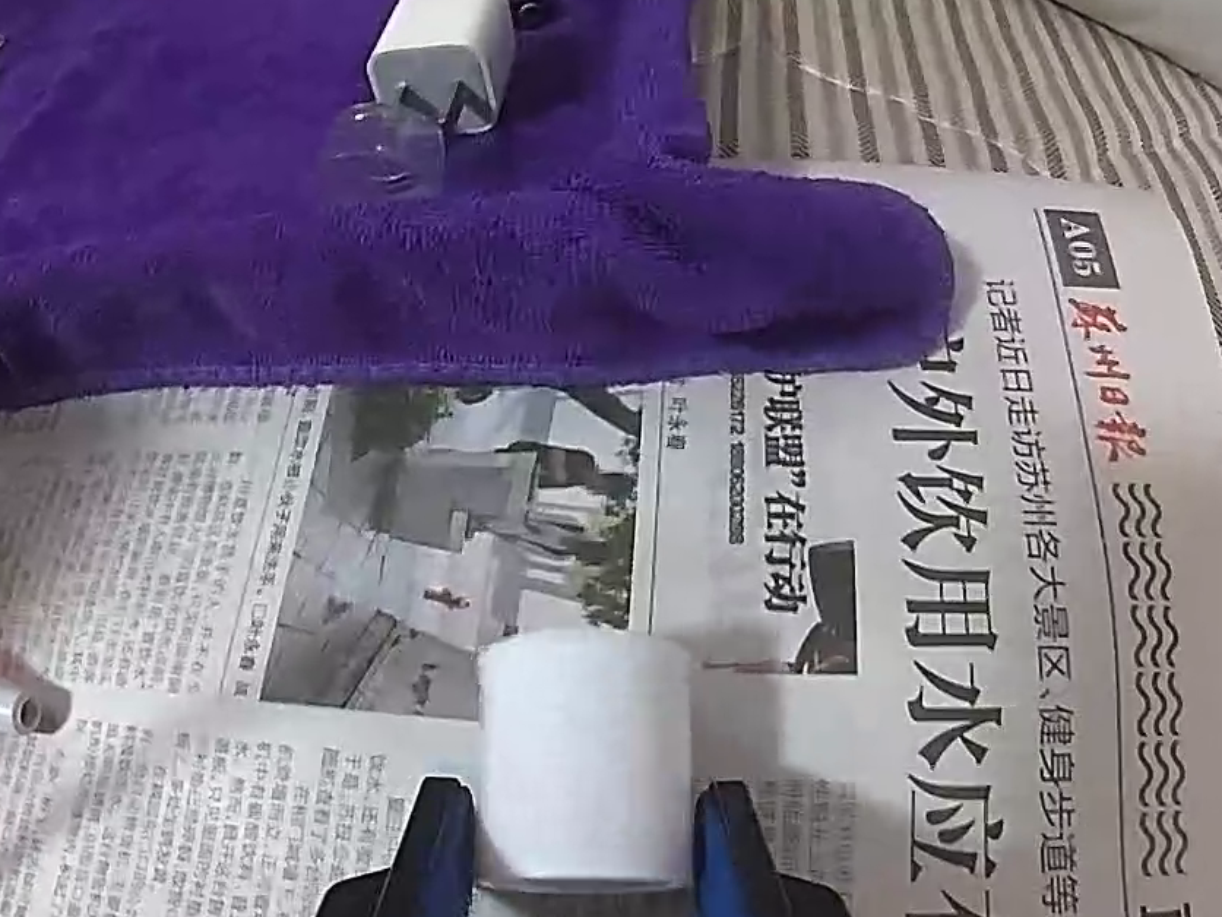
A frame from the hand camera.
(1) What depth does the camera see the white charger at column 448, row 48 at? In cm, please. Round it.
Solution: Its depth is about 17 cm.
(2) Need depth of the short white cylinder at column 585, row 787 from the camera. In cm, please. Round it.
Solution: I'd estimate 10 cm.
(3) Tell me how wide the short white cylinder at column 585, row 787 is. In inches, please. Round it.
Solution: roughly 1 in
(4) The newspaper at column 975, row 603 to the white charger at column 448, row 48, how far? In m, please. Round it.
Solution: Around 0.15 m, point to point.
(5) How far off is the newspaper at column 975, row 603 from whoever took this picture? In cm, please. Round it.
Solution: 14 cm or so.
